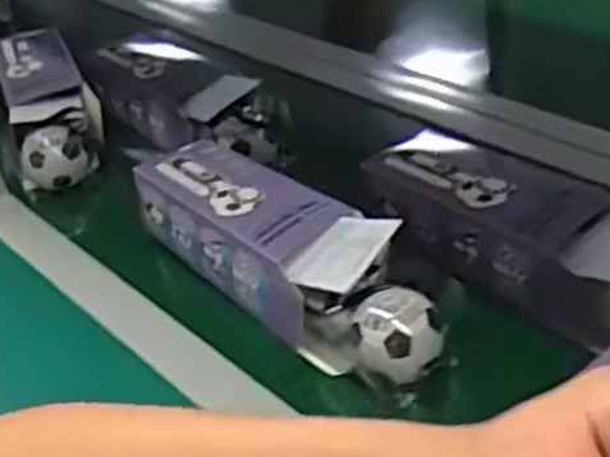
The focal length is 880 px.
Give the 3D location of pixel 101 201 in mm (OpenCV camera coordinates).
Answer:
(-200, -27, 880)

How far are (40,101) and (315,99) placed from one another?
0.972ft

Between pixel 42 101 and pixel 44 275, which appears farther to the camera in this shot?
pixel 42 101

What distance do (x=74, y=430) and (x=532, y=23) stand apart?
96.2 cm

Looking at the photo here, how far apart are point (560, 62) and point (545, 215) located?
0.660 meters

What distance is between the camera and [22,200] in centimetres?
88.9

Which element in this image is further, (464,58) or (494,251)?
(464,58)

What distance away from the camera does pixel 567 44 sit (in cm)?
119.0

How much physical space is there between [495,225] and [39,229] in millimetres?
449

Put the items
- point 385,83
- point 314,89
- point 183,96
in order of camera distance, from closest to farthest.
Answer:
point 183,96, point 314,89, point 385,83

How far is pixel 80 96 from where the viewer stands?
948 millimetres

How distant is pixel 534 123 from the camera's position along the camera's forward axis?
3.007 feet

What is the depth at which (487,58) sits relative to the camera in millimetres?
1260

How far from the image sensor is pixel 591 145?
0.861m

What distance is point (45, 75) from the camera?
95.0 centimetres

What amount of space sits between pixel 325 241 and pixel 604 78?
72.0 cm

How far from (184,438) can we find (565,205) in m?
0.363

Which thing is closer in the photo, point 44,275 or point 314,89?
point 44,275

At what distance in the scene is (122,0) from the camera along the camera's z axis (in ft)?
4.514

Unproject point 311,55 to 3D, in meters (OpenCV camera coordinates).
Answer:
(0.009, -0.224, 1.143)

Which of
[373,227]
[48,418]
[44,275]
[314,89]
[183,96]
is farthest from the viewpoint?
[314,89]

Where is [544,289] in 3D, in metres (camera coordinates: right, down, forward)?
(0.174, 0.044, 0.636)

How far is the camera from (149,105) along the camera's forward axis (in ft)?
3.045
